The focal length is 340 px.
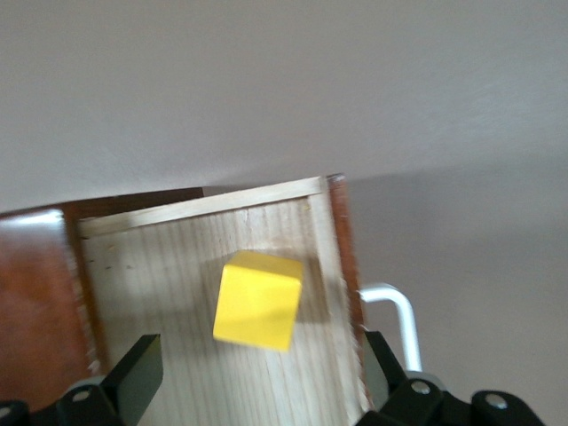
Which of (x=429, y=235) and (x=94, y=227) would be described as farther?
(x=429, y=235)

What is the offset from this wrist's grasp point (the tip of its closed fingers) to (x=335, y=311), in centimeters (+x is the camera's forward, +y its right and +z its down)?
(2.8, 3.9, -0.5)

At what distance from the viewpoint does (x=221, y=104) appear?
36.1 cm

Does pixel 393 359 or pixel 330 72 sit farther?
pixel 330 72

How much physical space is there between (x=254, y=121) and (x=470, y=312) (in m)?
0.304

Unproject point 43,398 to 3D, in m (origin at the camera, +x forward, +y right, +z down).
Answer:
(0.183, -0.131, 0.099)

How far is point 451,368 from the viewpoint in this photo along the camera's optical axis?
1.211 feet

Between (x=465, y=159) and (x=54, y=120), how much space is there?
17.59 inches

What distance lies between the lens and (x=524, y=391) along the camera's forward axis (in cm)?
36.2

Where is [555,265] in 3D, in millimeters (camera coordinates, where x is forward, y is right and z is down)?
(343, 271, 52)

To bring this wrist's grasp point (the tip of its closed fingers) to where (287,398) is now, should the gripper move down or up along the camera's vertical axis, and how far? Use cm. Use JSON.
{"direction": "down", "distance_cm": 5.8}

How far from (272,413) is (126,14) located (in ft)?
1.323

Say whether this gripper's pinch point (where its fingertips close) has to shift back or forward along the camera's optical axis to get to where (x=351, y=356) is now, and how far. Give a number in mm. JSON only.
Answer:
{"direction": "forward", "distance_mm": 29}

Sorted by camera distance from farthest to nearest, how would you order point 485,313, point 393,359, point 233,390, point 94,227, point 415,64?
point 485,313 > point 415,64 > point 233,390 > point 94,227 > point 393,359

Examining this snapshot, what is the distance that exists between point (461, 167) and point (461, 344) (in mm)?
189

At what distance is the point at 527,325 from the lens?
353 millimetres

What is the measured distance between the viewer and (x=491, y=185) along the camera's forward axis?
34.1 cm

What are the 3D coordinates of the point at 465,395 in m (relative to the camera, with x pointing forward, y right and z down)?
(0.371, 0.195, 0.197)

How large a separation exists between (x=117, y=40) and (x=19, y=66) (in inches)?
4.72

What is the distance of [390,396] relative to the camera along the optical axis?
102 millimetres

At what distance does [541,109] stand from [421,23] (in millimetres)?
143

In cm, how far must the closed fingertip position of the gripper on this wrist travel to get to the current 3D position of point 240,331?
3.4

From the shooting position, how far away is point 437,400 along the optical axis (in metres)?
0.099

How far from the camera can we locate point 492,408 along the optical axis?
0.093 m

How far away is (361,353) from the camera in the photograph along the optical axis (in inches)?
7.49

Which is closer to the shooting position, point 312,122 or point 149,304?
point 149,304

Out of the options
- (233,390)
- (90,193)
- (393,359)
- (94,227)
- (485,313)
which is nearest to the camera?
(393,359)
